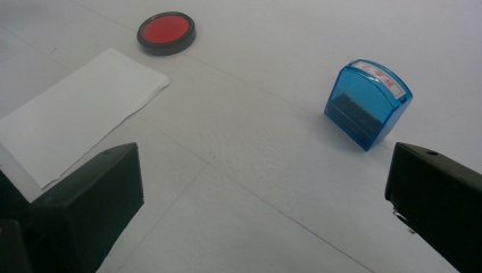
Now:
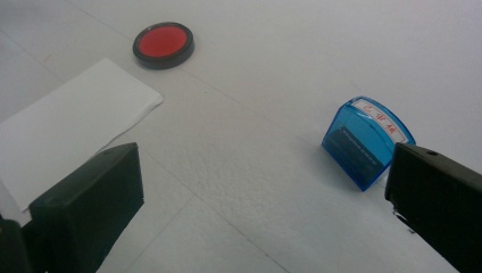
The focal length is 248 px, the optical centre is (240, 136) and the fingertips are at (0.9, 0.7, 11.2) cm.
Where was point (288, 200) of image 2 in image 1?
[296, 163]
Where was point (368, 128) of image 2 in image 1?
[369, 85]
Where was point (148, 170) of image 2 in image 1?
[160, 144]
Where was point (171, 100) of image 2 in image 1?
[177, 82]
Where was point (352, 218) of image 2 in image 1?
[358, 175]
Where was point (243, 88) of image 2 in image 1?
[246, 67]
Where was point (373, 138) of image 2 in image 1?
[373, 95]
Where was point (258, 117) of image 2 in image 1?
[262, 92]
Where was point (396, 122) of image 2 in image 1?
[393, 77]
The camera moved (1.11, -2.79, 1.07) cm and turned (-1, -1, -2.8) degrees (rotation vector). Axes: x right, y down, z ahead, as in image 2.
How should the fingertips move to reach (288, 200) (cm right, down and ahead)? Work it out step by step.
Match in image 1: (296, 163)
Lens distortion: small
With the camera's turn undone = (296, 163) rotated by (1, 1, 2.8) degrees = (299, 162)
Parallax in y = 162 − 200 = -38 px
Pixels from centre = 162 − 136 = 26 px
Depth = (focal length × move down − pixels from centre × move ahead) ÷ parallax = (248 × (-2.79) − 26 × 1.07) ÷ (-38) = (-691.92 − 27.82) ÷ (-38) = -719.74 ÷ (-38) = 18.9 cm
Right of the camera = (x − centre x) × depth ÷ focal length = (288 − 240) × 18.9 ÷ 248 = 3.7 cm
Down from the camera = (y − centre y) × depth ÷ focal length = (200 − 136) × 18.9 ÷ 248 = 4.9 cm
From the fingertips = (right, down, depth) − fingertips = (3.7, 4.9, 18.9) − (0.9, 0.7, 11.2) = (2.8, 4.2, 7.7) cm
Between the fingers? no
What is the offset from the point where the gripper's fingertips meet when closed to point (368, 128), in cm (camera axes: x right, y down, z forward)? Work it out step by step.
Match in image 1: (369, 85)
Lens distortion: small
With the camera's turn undone = (369, 85) rotated by (1, 1, 2.8) degrees = (378, 87)
Parallax in y = 87 − 128 = -41 px
Pixels from centre = 87 − 136 = -49 px
Depth = (focal length × move down − pixels from centre × move ahead) ÷ parallax = (248 × (-2.79) − (-49) × 1.07) ÷ (-41) = (-691.92 − (-52.43)) ÷ (-41) = -639.49 ÷ (-41) = 15.6 cm
Right of the camera = (x − centre x) × depth ÷ focal length = (368 − 240) × 15.6 ÷ 248 = 8.1 cm
Down from the camera = (y − centre y) × depth ÷ focal length = (128 − 136) × 15.6 ÷ 248 = -0.5 cm
From the fingertips = (right, down, depth) − fingertips = (8.1, -0.5, 15.6) − (0.9, 0.7, 11.2) = (7.2, -1.2, 4.4) cm
Between the fingers? no
